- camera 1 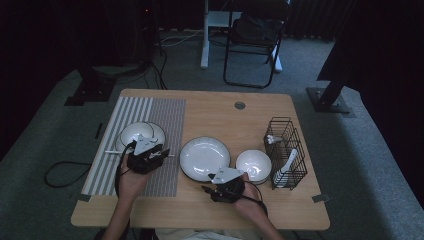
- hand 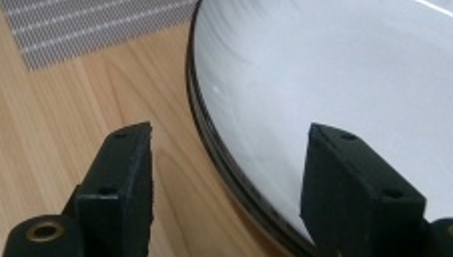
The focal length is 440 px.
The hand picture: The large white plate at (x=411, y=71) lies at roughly 0.201 meters from the camera.
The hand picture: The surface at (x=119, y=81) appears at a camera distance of 0.185 meters.
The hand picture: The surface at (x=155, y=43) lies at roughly 0.201 meters from the camera.
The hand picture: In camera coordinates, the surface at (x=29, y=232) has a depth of 0.065 meters.
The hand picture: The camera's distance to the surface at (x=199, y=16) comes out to 0.159 meters.
